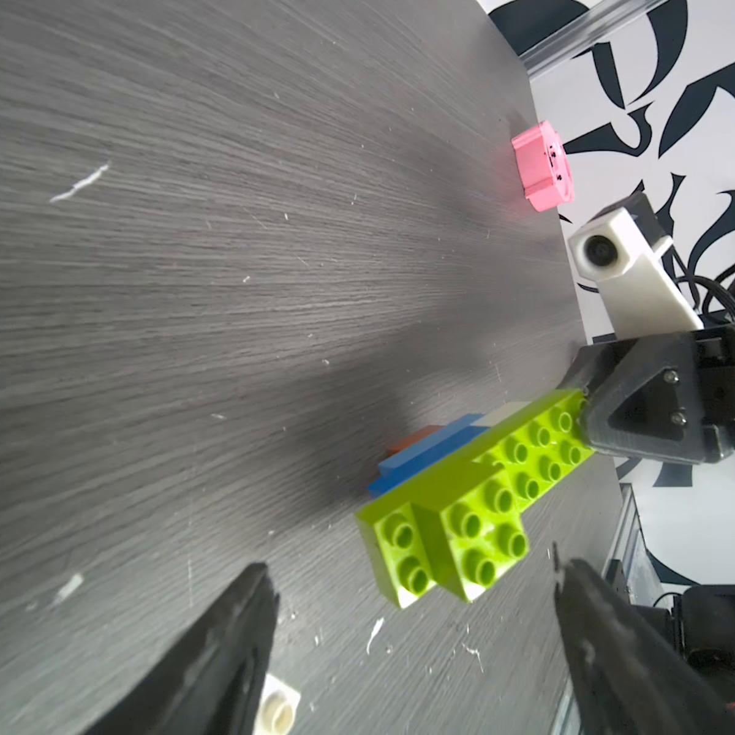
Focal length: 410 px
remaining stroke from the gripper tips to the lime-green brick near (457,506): 4 centimetres.
